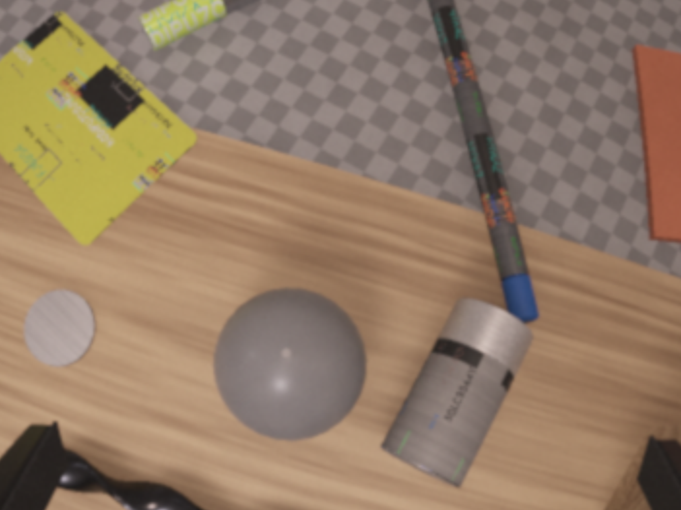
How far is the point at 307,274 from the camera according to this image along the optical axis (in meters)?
0.222

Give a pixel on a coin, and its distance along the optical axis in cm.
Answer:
(59,328), 21.3 cm

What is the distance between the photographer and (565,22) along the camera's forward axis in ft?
0.838

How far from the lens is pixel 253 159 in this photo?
0.233 m

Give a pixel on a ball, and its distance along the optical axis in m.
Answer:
[290,363], 0.171 m

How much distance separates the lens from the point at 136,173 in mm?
229

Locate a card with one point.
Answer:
(76,127)

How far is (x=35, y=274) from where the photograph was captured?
21.9 cm

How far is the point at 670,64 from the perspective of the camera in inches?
9.73

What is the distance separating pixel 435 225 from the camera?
0.228 m

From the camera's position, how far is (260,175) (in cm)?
23.1

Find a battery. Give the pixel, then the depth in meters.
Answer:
(458,390), 0.187 meters

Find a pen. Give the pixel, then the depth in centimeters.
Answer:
(482, 150), 22.6 centimeters
